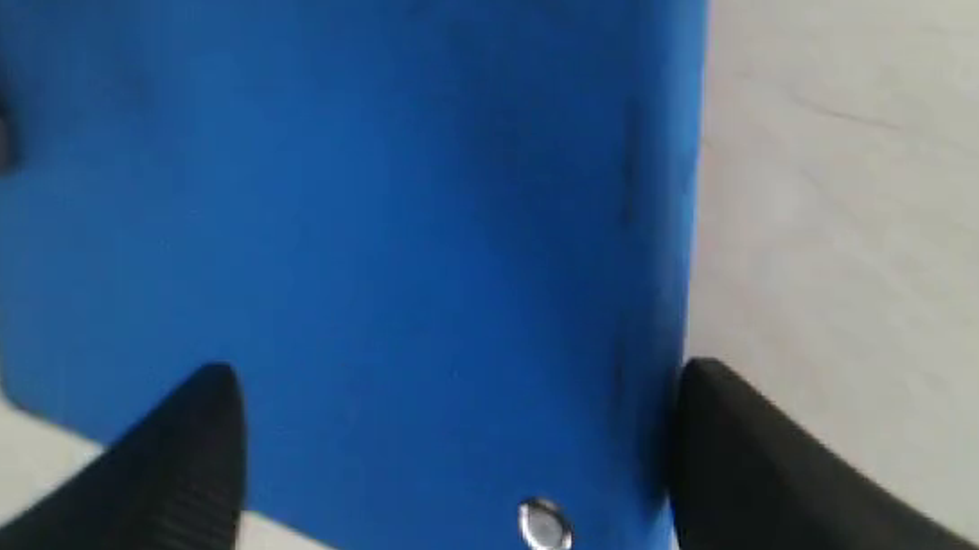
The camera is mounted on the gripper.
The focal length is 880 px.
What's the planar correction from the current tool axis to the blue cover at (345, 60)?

Left by 0.6 inches / up by 1.7 inches.

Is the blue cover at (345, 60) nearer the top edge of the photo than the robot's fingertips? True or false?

True.

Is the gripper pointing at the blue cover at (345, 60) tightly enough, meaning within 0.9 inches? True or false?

False.

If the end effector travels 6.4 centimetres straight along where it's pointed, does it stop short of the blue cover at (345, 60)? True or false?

False.

